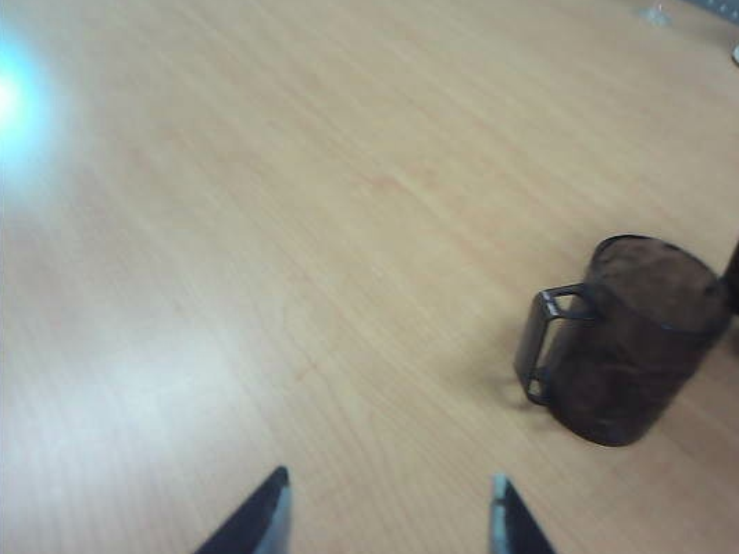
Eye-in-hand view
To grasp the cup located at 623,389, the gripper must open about 8.2 centimeters.
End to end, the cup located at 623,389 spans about 11.9 centimeters.
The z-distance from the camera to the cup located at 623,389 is 32.8 centimeters.
